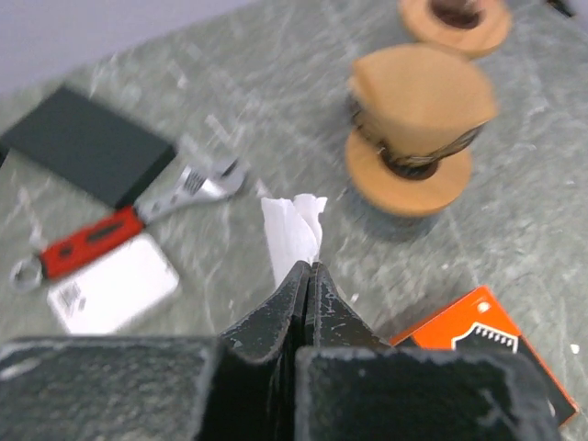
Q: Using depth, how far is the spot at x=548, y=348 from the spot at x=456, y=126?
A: 11.3 inches
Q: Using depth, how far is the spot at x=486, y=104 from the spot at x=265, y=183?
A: 10.3 inches
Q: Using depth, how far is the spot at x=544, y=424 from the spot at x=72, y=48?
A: 24.4 inches
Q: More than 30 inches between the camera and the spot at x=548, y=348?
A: nope
